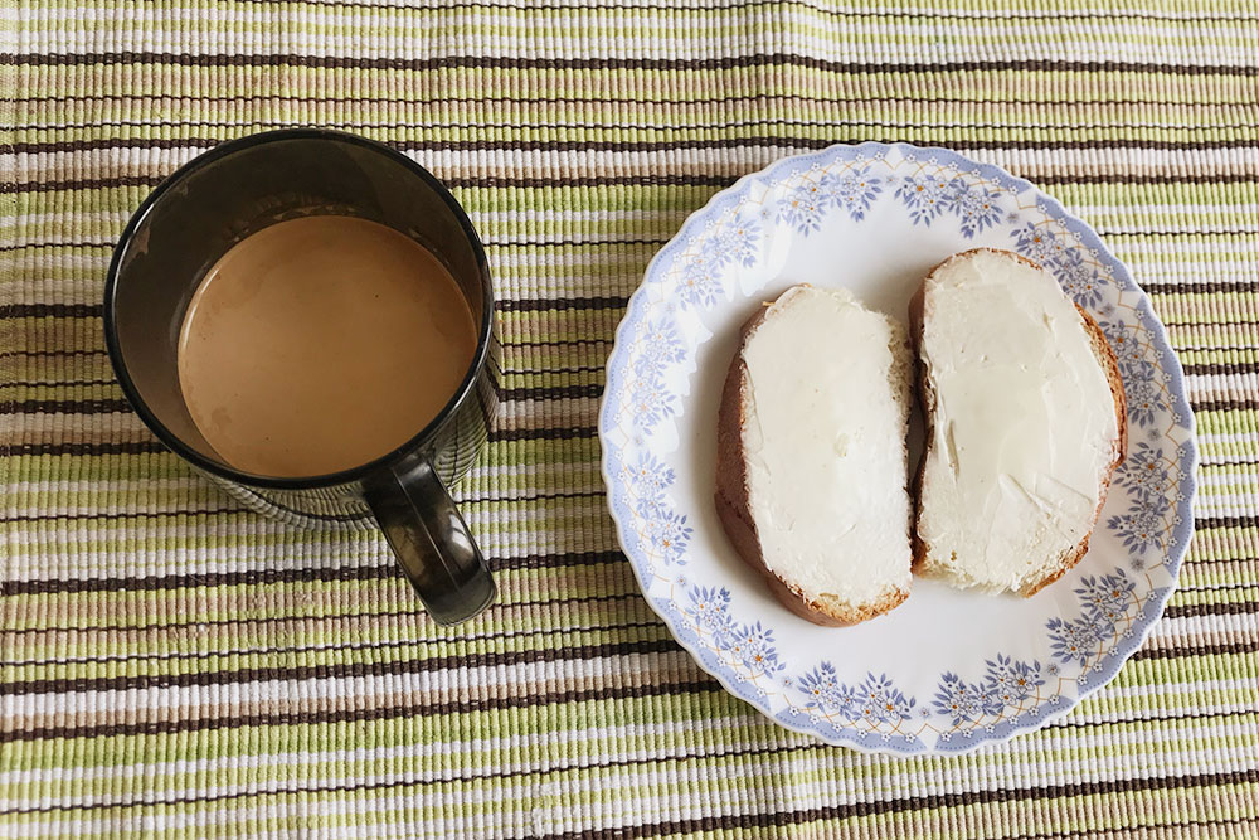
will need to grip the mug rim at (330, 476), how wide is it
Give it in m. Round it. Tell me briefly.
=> The mug rim at (330, 476) is approximately 0.09 m in width.
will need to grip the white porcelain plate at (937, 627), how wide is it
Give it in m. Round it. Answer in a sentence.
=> The white porcelain plate at (937, 627) is approximately 0.18 m in width.
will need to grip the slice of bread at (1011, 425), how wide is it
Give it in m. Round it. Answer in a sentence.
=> The slice of bread at (1011, 425) is approximately 0.06 m in width.
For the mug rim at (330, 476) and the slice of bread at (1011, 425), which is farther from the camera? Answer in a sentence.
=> Comparing the mug rim at (330, 476) with the slice of bread at (1011, 425), the object at greater depth is the slice of bread.
